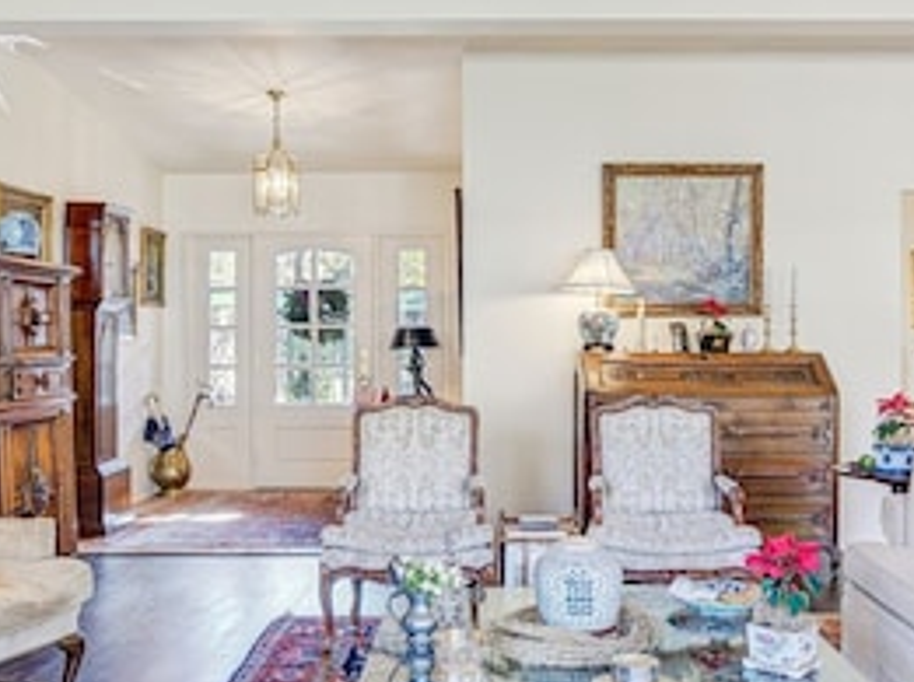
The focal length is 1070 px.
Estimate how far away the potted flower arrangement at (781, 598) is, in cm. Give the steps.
Opposite edges: (787, 534), (785, 680)
Physical size ≈ 38.9 cm
Apparent size = √((787 - 785)² + (680 - 534)²) = 146 px
Depth = focal length · physical size / apparent size = 1070 · 38.9 / 146 = 285.1 cm
